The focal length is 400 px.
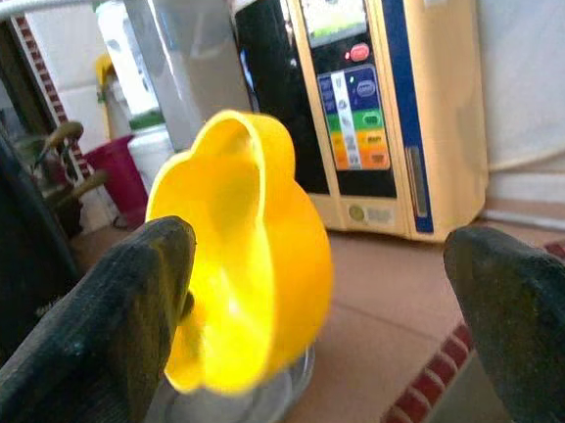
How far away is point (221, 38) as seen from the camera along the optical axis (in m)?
0.46

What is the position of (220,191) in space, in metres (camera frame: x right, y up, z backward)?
(-0.031, 0.010, -0.199)

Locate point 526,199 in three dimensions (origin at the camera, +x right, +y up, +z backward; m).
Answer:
(0.284, 0.014, -0.455)

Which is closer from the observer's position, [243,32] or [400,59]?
[400,59]

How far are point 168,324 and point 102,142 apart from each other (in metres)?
0.80

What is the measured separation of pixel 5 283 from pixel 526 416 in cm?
42.3

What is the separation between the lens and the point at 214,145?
17.6 cm

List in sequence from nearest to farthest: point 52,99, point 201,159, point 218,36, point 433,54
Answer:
point 201,159
point 433,54
point 218,36
point 52,99

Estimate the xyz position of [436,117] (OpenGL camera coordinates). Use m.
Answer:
(0.134, 0.082, -0.341)

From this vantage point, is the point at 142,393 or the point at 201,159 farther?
the point at 201,159

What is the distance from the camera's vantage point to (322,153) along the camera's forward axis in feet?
1.42

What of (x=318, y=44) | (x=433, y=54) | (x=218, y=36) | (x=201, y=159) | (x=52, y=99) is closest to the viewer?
(x=201, y=159)

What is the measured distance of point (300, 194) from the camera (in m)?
0.17

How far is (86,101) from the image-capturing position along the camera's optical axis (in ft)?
2.52

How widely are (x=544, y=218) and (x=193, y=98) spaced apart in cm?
39.5

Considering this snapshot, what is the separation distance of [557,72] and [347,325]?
0.33m

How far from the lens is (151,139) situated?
0.54 meters

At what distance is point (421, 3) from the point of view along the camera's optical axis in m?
0.31

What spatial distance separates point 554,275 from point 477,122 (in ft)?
1.24

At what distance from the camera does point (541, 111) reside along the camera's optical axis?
41.3cm

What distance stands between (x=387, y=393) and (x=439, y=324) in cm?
7.9

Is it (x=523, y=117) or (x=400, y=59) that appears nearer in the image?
(x=400, y=59)

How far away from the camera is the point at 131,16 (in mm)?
454
